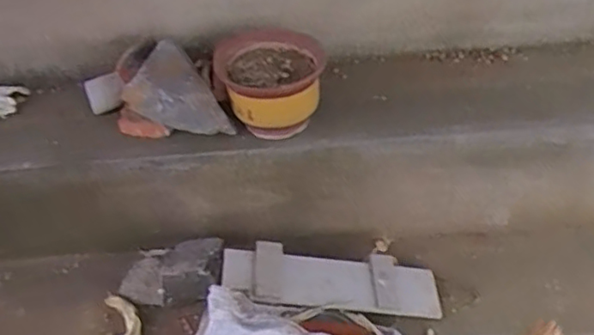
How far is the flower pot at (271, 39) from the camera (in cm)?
118.1
